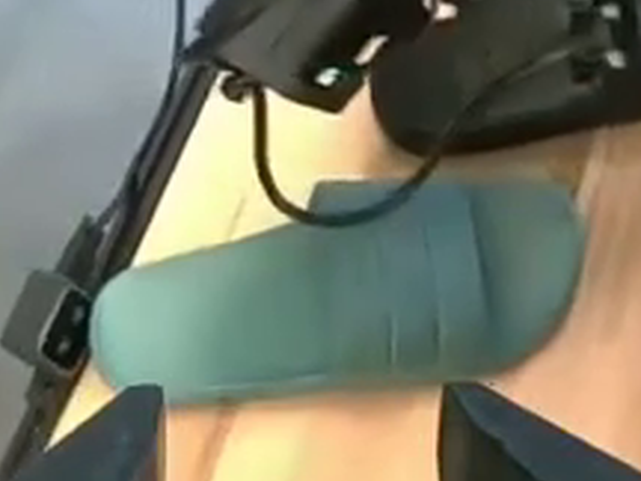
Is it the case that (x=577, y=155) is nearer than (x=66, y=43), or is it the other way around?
(x=577, y=155)

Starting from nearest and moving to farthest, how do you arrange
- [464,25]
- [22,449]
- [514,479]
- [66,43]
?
[514,479]
[464,25]
[22,449]
[66,43]

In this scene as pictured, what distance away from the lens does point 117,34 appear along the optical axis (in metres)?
1.770

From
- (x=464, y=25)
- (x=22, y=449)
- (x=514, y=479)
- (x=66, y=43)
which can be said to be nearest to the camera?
(x=514, y=479)

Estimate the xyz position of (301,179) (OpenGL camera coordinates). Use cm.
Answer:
(-1.2, 3.5, -56.2)

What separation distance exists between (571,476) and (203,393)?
16.57 inches

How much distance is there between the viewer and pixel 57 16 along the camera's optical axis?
1818mm

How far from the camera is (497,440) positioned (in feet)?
0.296

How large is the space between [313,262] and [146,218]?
0.408 ft

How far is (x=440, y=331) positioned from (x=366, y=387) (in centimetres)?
6.3

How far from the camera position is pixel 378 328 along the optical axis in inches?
18.08

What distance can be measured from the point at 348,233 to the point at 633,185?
16.2 centimetres

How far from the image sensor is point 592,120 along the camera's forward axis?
0.537 m

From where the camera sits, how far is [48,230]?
63.25 inches

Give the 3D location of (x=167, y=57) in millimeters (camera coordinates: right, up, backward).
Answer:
(-278, 328, -1724)

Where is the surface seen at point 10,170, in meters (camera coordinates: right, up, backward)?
(-0.555, 0.125, -1.679)

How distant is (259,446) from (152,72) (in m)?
1.311

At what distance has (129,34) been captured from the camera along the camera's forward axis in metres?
1.765

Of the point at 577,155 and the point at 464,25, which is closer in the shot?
the point at 464,25

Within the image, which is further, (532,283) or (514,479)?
(532,283)

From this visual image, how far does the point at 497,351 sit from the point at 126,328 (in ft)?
0.623

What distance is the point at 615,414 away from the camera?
480 millimetres

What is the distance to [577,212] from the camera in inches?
19.99
